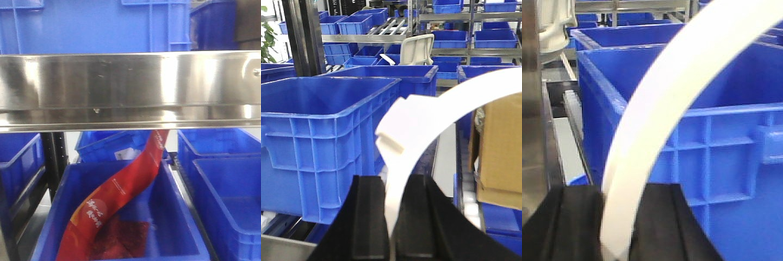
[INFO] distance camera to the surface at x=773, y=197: 38.8 cm
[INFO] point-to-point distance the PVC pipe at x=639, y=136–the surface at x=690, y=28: 2.5 cm
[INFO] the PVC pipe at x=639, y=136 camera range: 9.1 cm
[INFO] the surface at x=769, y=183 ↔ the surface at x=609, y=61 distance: 41.1 cm
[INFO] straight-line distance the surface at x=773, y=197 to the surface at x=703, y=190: 6.6 cm
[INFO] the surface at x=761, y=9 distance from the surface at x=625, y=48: 65.2 cm
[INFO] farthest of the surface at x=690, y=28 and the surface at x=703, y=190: the surface at x=703, y=190
